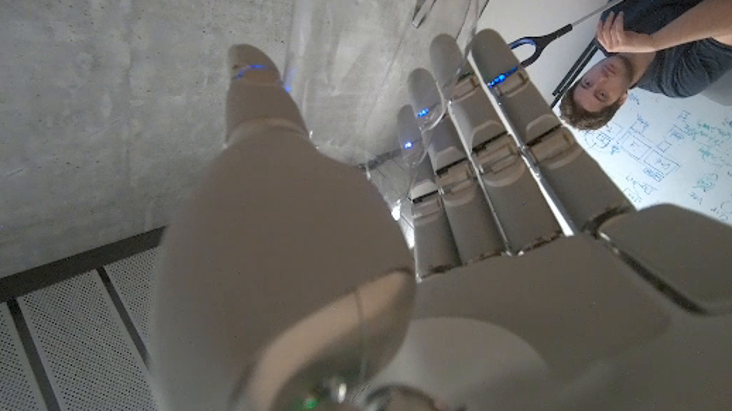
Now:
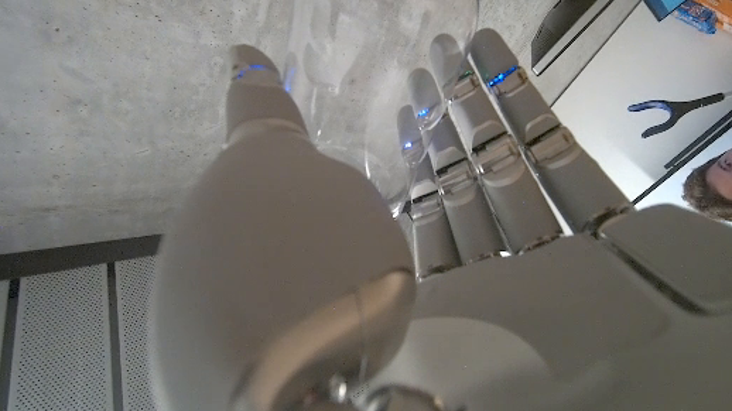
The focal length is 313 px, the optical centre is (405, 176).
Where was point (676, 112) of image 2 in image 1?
[538, 45]
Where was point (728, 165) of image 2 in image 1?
[587, 84]
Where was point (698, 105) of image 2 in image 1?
[555, 36]
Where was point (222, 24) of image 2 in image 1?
[79, 16]
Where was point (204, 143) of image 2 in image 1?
[93, 150]
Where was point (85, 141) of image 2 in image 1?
out of view
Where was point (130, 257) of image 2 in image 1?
[35, 289]
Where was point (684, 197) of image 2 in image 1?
[561, 116]
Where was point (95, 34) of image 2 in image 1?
out of view
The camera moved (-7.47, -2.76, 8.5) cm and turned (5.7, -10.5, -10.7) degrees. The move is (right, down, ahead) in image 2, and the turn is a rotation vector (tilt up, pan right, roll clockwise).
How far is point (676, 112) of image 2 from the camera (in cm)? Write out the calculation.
Match in image 1: (538, 45)
Lens distortion: small, but non-square pixels can throw off triangulation
Depth ≈ 87.5 cm
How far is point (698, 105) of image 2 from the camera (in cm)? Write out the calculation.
Match in image 1: (555, 36)
Lens distortion: small, but non-square pixels can throw off triangulation
Depth ≈ 85.9 cm
